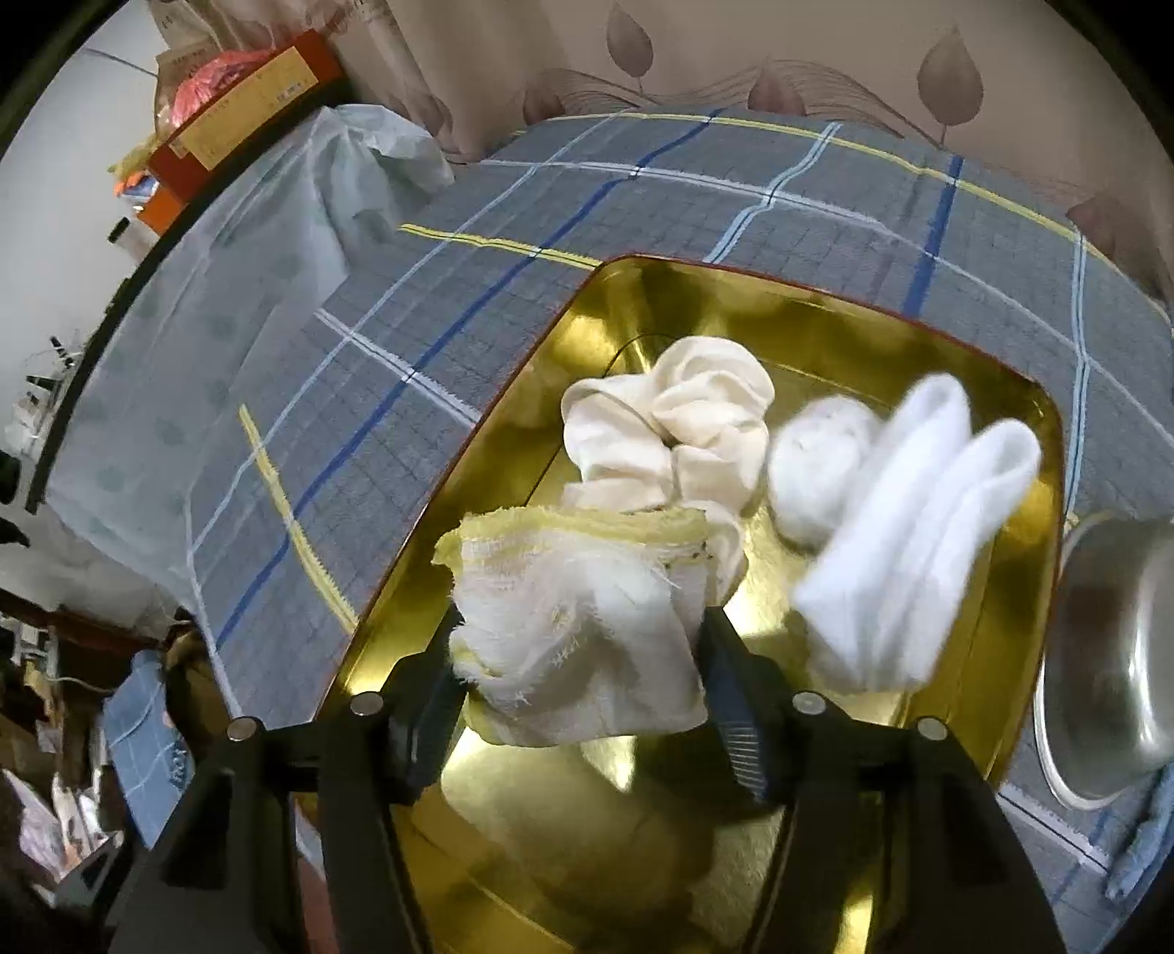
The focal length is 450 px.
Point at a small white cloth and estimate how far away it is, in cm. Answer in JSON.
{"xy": [703, 398], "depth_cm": 13.6}
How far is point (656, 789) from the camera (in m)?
0.121
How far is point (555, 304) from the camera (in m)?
0.223
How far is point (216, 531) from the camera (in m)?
0.252
